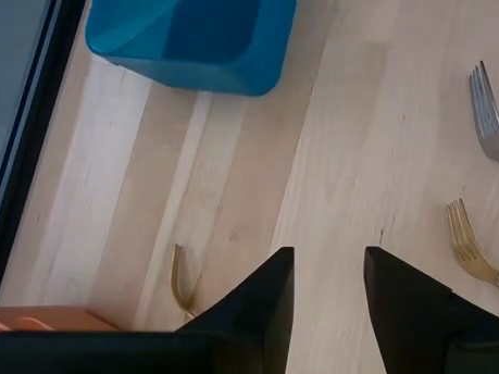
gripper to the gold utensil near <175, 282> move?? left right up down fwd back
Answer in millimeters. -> 103 mm left, then 96 mm down, then 135 mm forward
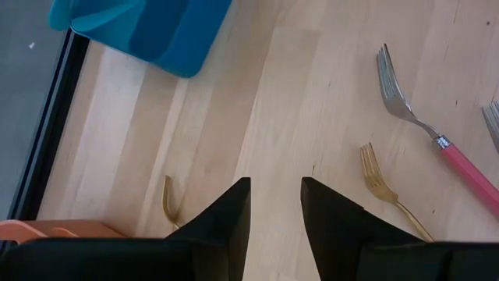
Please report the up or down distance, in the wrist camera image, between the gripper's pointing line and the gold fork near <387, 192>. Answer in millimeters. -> 56 mm down
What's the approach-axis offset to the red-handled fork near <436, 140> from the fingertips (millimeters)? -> 94 mm
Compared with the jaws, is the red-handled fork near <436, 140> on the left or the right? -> right
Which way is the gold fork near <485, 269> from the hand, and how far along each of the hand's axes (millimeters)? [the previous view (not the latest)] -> 104 mm right, then 57 mm down, then 88 mm forward
